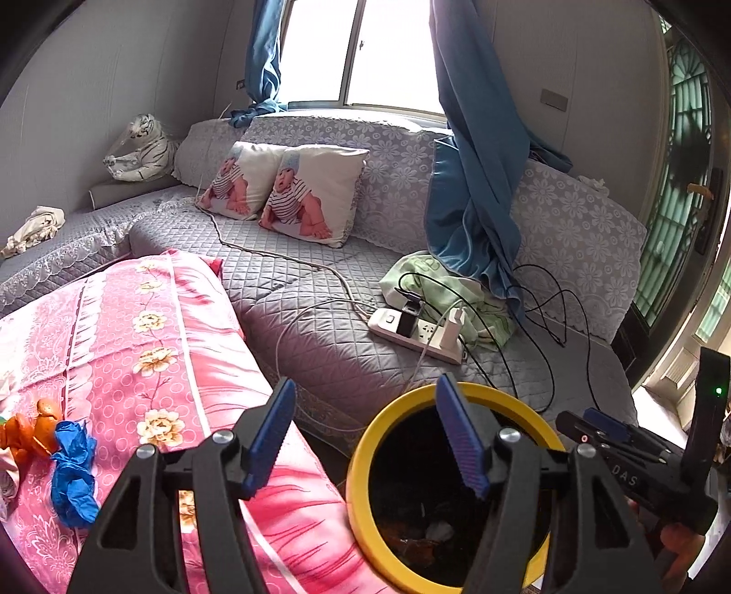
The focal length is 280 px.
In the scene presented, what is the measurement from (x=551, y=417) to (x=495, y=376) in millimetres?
147

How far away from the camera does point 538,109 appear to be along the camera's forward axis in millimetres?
802

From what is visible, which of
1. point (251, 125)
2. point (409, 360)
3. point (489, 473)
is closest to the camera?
point (489, 473)

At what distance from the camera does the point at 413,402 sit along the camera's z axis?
1.026ft

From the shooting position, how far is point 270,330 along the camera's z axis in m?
0.570

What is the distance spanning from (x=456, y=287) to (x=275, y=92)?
5.460ft

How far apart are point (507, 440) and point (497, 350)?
0.572 metres

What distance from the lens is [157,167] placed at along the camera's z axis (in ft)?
4.631

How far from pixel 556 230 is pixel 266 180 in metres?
1.132

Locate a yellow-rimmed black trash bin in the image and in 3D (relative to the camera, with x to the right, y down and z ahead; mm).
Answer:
(366, 439), at (0, 130, 264)

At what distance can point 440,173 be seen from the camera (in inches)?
30.67

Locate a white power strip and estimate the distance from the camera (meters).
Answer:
(416, 334), 0.547 meters

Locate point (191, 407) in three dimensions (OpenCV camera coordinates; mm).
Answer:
(-165, 92, 218)

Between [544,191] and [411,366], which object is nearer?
[411,366]

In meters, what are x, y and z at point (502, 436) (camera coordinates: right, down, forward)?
(0.044, 0.040, 0.076)

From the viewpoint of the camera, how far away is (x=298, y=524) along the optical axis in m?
0.165

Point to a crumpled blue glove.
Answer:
(73, 475)

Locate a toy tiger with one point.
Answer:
(142,149)

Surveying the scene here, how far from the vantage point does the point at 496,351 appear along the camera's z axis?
57.9cm

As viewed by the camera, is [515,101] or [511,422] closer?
[511,422]

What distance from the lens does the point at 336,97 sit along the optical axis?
1378mm

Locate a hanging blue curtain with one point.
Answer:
(475, 183)
